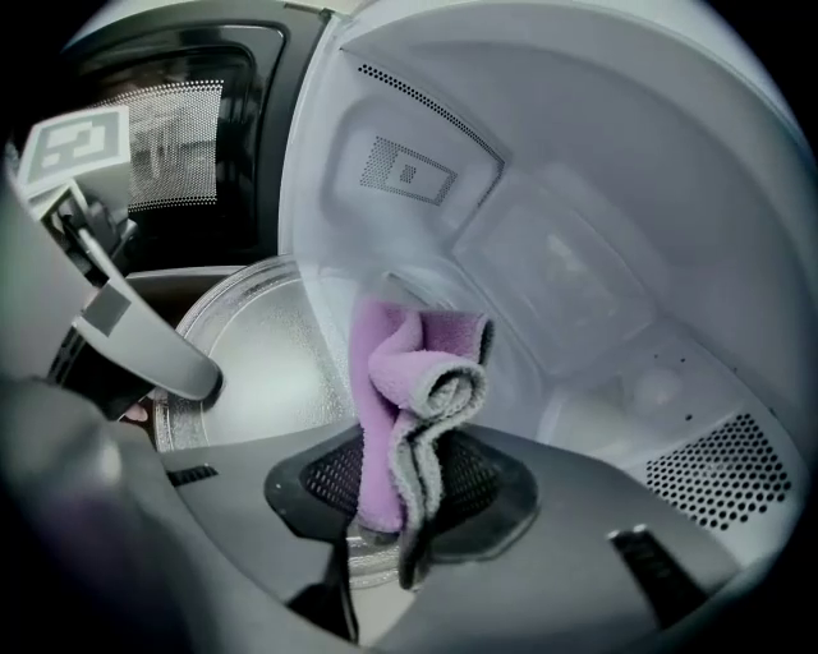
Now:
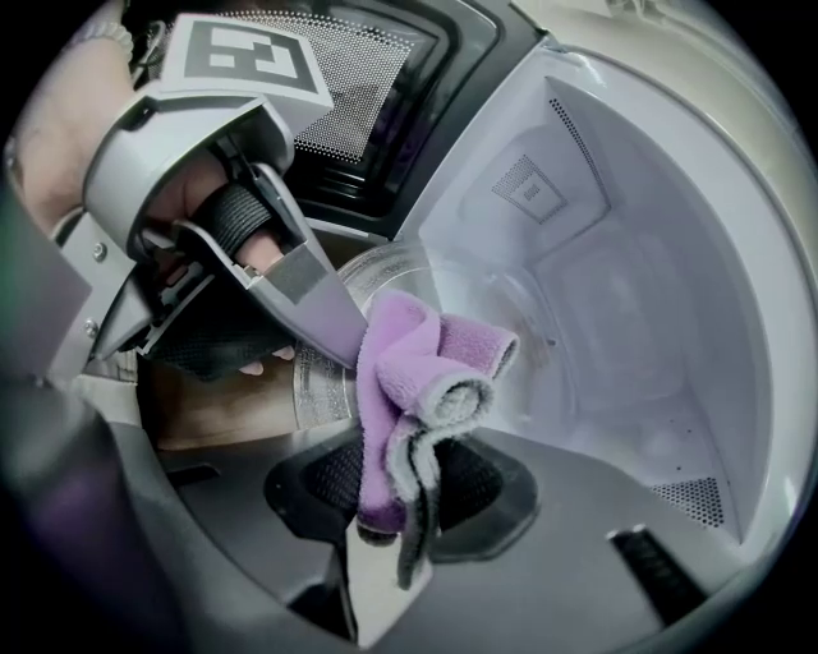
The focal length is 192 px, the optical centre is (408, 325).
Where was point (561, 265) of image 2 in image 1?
[477, 240]
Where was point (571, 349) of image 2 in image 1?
[516, 321]
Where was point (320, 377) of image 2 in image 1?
[178, 414]
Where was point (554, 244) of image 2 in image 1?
[461, 222]
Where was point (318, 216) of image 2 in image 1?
[201, 262]
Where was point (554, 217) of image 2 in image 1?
[449, 194]
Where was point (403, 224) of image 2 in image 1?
[279, 246]
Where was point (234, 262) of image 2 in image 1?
moved
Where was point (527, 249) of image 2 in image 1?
[434, 235]
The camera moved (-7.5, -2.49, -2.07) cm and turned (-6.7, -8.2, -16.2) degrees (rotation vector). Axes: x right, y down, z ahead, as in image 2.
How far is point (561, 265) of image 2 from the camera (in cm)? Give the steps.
Match in image 1: (477, 240)
Lens distortion: too large to triangulate
Estimated depth ≈ 27.9 cm
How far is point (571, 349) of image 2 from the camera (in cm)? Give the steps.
Match in image 1: (516, 321)
Lens distortion: too large to triangulate
Estimated depth ≈ 27.3 cm
